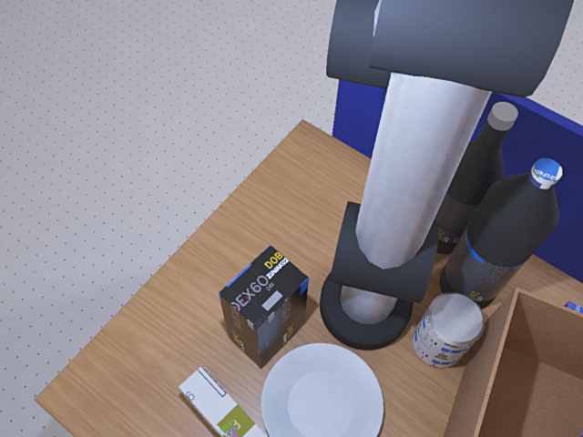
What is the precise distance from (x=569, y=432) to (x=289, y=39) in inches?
67.89

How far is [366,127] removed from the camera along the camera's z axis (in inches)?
46.56

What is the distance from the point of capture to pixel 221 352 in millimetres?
834

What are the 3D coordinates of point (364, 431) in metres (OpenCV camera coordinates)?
(0.098, 0.285, 0.770)

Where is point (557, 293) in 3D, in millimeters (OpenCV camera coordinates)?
(410, 116, 890)

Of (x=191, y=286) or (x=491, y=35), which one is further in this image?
(x=191, y=286)

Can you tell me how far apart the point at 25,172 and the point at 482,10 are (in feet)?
5.820

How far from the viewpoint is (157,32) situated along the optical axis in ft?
7.113

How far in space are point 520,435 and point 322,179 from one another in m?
0.489

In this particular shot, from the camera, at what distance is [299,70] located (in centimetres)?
208.2

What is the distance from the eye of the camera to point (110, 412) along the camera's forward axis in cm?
79.0

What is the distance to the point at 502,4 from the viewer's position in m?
0.350

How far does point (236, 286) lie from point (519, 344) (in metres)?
0.419

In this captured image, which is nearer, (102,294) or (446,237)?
(446,237)

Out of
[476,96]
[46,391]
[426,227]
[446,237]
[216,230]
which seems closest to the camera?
[476,96]

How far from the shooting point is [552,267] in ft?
2.993

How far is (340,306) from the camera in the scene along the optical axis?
836mm
